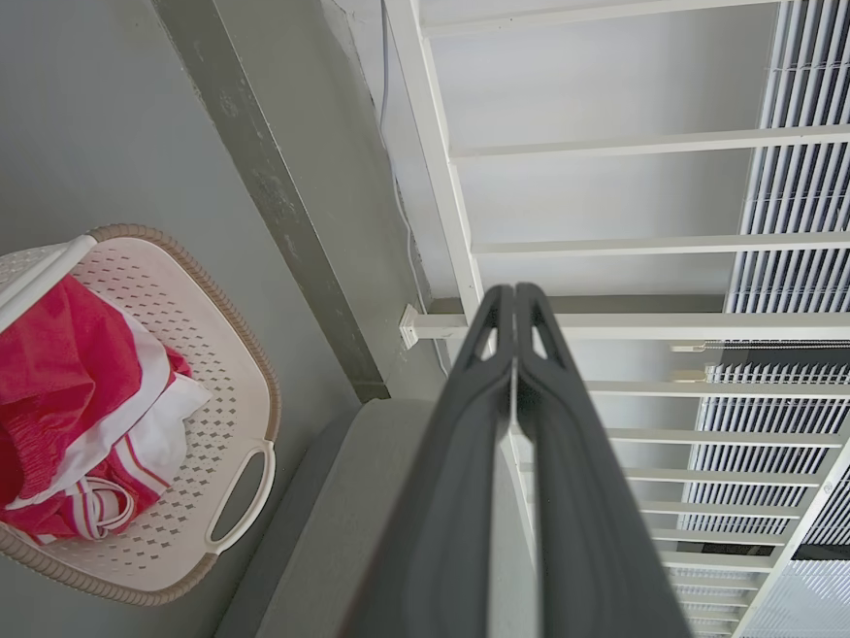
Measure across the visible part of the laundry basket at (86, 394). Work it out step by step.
True size ≈ 23.3 cm
Endpoints: (1, 552), (171, 239)
Size in pixels = sqrt((171 - 1)^2 + (552 - 239)^2) = 356 px
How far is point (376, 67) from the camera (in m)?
0.932
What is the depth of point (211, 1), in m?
0.520
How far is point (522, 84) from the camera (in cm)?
92.9
